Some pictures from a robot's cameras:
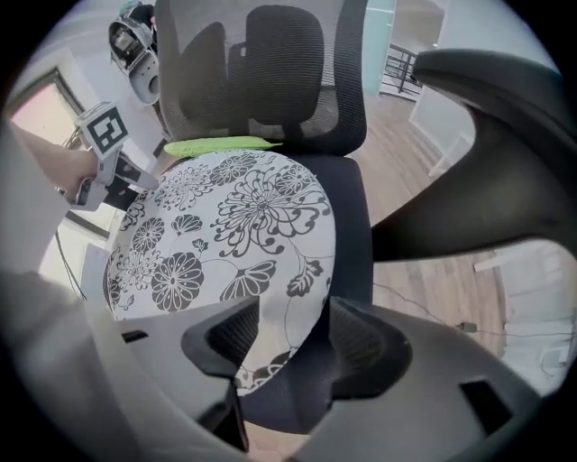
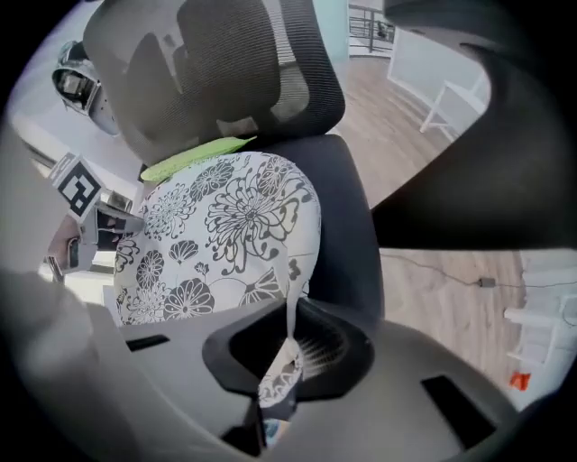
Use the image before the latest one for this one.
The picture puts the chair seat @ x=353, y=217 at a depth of 0.170 meters.
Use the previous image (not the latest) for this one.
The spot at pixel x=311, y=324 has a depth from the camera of 0.102 meters.
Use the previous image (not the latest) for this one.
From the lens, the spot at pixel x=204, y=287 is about 0.137 meters away.
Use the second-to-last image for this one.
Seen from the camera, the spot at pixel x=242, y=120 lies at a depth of 0.234 meters.
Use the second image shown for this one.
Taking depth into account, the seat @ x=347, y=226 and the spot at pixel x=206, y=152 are 0.305 meters apart.
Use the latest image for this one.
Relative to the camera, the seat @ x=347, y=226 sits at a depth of 0.144 meters.
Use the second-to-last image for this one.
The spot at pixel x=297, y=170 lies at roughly 0.192 meters from the camera.
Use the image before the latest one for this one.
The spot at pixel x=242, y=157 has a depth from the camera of 0.238 meters.
